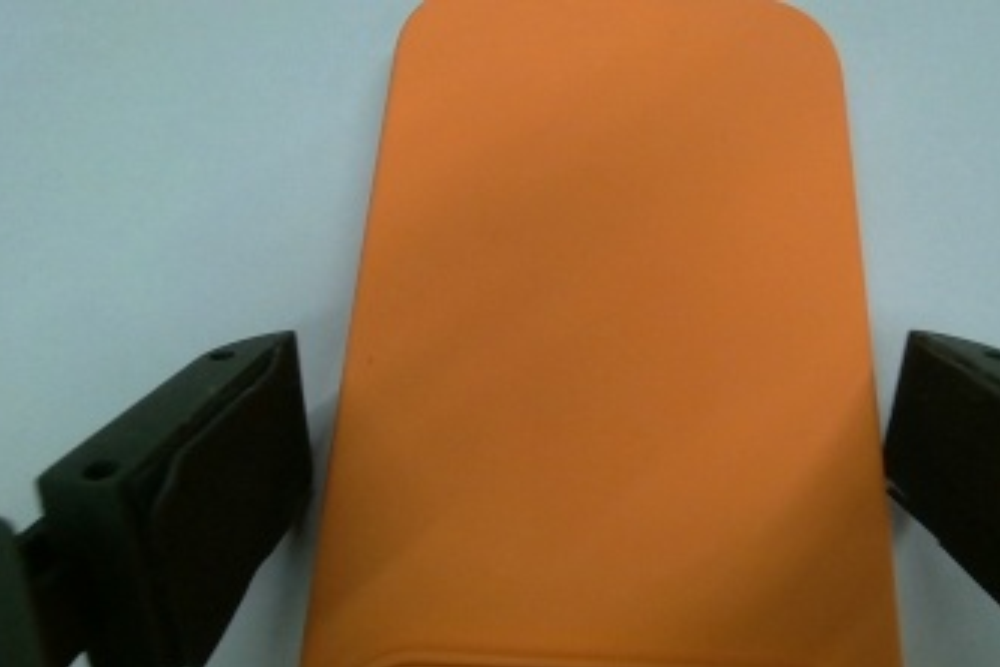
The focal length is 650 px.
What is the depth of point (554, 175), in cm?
9.3
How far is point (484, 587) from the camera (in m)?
0.08
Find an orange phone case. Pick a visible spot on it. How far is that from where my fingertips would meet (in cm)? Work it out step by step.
Where the fingertips would meet: pixel (613, 372), depth: about 11.2 cm
Orange phone case: pixel (605, 551), depth: about 7.8 cm
Ahead = object depth - fingertip depth = 7.8 - 11.2 = -3.4 cm
Right of the fingertips: about -0.4 cm
Down from the fingertips: about 2.1 cm
Straight-line distance = sqrt(ahead^2 + right^2 + down^2) = sqrt((-3.4)^2 + (-0.4)^2 + 2.1^2) = 4.0 cm
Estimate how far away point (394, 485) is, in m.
0.08
